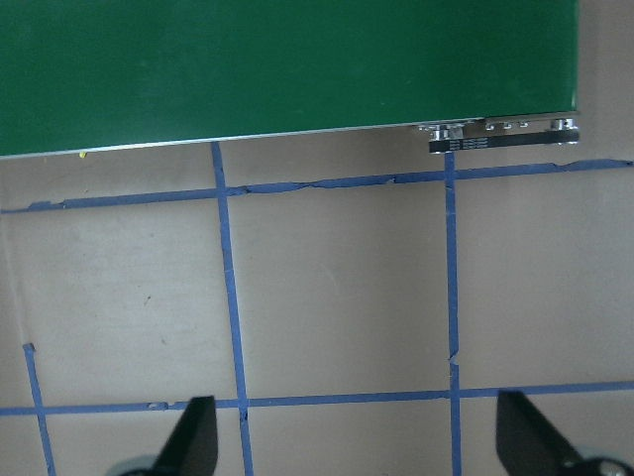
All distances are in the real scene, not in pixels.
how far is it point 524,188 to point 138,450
Straight line: 0.528 metres.
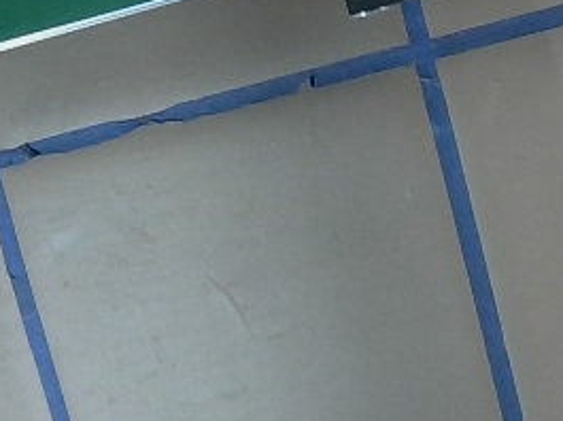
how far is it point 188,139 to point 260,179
Straight line: 0.043 metres.
